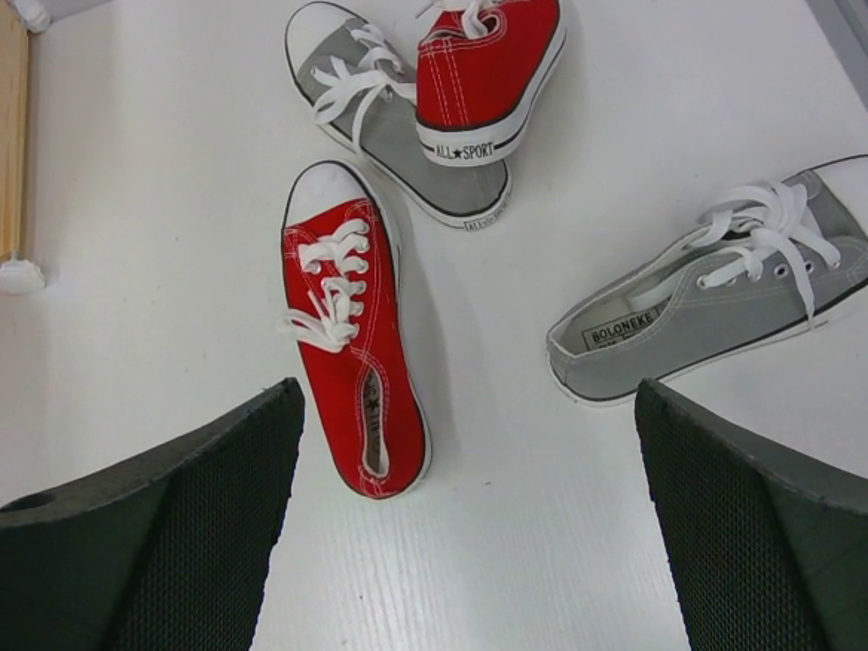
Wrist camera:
**Reading the picture as a north-up map, is the grey sneaker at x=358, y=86 further south than the red shoe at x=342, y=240?**
No

**Turn this photo upside down. Is the gripper then to the right or left of the red shoe?**
Left

